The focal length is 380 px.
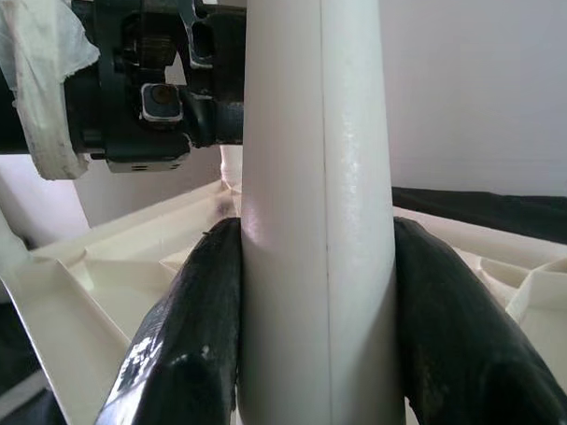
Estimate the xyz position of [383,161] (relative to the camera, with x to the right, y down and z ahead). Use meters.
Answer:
(0.020, -0.011, 0.077)

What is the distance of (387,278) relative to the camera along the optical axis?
72 mm

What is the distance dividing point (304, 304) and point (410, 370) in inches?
0.83

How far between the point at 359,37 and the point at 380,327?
57 millimetres

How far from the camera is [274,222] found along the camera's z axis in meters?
0.07

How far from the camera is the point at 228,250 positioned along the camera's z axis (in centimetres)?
7.6

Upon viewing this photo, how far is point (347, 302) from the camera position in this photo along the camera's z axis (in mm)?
67

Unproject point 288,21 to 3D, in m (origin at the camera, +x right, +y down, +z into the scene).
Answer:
(0.001, -0.040, 0.077)

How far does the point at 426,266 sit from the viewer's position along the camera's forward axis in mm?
69

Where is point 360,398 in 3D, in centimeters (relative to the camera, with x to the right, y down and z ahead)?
(1.3, 3.2, 6.6)

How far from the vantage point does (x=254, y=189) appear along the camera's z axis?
79 mm

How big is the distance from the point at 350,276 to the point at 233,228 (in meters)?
0.03

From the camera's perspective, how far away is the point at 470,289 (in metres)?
0.06

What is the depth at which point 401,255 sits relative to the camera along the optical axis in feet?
0.24

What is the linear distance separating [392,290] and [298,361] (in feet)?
0.07

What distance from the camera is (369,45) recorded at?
77 millimetres

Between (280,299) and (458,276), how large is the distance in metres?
0.03
